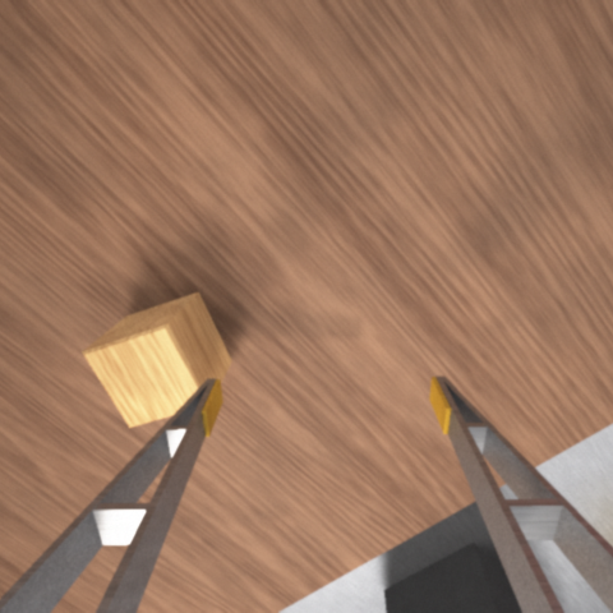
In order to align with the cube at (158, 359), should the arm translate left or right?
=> left
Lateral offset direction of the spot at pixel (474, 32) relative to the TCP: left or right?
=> right
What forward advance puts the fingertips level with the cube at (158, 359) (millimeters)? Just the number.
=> 14
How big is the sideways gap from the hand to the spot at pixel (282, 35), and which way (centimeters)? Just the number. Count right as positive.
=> -2
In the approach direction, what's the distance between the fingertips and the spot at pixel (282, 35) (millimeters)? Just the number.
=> 55
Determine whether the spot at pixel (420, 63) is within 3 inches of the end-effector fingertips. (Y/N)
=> N.
